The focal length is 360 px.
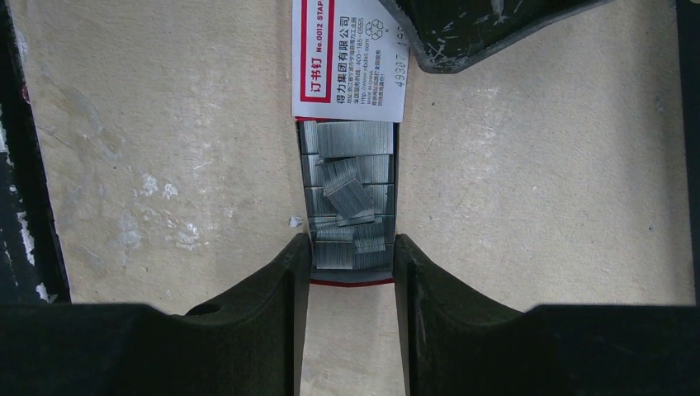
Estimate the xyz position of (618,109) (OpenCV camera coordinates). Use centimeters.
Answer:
(10.4, -3.8, 14.1)

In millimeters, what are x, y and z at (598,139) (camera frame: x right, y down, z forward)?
(98, -26, 145)

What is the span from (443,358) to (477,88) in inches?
4.16

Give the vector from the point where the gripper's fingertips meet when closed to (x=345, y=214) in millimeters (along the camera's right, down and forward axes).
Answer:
(-3, -11, -15)

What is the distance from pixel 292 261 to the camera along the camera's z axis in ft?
0.352

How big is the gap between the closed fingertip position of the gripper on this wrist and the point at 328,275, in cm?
1.8

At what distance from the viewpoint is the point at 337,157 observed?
12.5 cm

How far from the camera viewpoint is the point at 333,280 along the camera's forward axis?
0.145 m

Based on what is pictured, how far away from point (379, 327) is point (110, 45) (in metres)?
0.157

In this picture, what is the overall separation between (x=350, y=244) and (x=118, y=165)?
9.5cm

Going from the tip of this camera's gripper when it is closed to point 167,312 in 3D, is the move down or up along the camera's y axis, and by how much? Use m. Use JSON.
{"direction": "down", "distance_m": 0.034}

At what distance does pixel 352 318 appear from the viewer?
0.169m

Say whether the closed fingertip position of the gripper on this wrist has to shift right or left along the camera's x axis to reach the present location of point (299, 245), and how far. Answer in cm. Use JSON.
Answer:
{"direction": "left", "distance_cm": 1.8}

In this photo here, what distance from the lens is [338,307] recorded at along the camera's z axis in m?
0.166

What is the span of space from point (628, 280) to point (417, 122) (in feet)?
0.429

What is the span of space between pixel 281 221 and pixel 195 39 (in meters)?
0.074

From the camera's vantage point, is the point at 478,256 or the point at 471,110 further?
the point at 478,256

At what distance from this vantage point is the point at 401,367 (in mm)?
181

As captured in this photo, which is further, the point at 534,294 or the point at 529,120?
the point at 534,294

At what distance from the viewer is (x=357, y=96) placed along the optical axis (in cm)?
11.7

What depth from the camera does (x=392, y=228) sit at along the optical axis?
0.459ft

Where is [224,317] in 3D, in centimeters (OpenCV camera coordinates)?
(-2.4, 2.1, 6.5)

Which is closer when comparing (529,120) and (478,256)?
(529,120)

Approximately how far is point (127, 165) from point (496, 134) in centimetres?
14.5

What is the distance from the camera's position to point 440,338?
0.064 m
